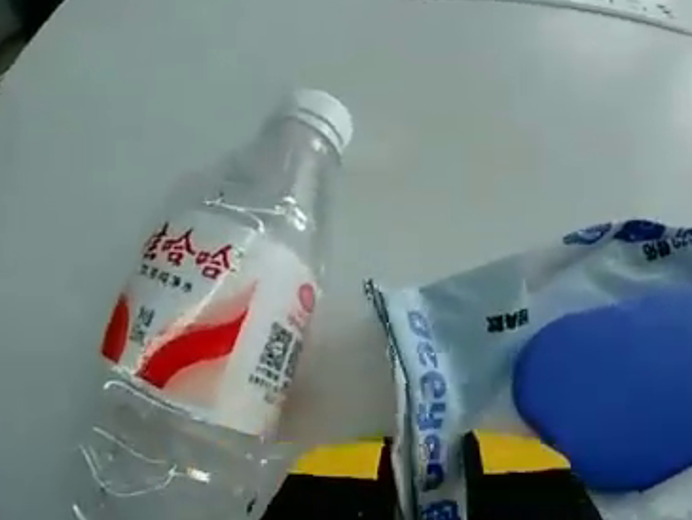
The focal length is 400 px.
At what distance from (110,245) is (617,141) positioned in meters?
0.26

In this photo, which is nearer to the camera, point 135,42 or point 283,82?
point 283,82

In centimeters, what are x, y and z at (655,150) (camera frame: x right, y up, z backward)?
(16.7, 6.2, -16.6)

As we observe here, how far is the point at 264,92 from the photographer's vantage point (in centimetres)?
20.4

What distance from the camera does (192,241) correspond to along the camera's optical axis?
0.330 ft

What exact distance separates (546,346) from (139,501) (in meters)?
0.17

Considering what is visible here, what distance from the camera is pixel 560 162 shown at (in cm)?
16.6

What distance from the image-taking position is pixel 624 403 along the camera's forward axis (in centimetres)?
10.7

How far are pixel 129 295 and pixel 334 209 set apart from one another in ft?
0.30

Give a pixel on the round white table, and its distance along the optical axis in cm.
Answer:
[438,130], 18.0 cm

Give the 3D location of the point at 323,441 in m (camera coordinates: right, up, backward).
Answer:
(-0.010, -0.061, -0.128)

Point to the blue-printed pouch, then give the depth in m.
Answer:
(609, 359), 0.115 m

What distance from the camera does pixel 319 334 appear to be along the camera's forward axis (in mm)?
144

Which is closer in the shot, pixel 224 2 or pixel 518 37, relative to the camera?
pixel 518 37

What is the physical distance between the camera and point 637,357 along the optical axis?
112 mm

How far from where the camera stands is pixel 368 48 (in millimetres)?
213

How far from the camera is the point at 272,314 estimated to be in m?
0.10

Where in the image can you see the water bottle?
(209, 338)

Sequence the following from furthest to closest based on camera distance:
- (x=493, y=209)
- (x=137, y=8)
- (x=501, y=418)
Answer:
1. (x=137, y=8)
2. (x=493, y=209)
3. (x=501, y=418)

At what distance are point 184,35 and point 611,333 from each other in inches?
12.49
